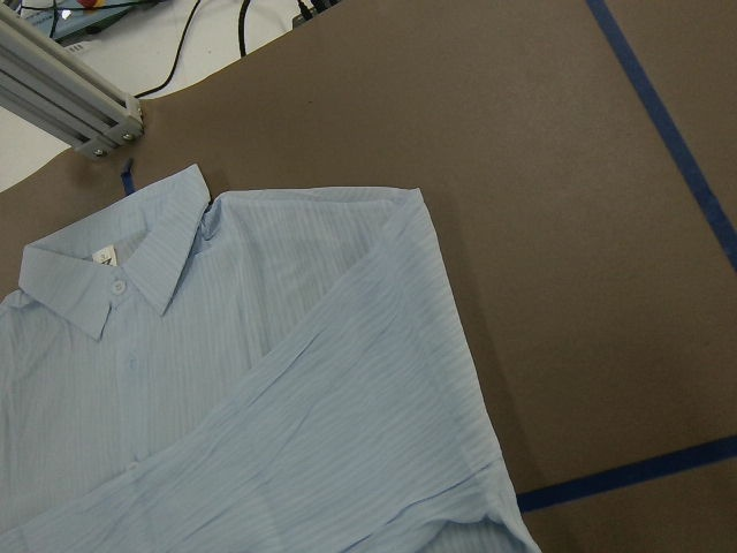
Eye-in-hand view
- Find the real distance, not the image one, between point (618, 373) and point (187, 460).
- ~292 mm
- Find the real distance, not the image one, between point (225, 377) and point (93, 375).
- ~129 mm
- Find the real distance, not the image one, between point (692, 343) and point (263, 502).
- ~276 mm
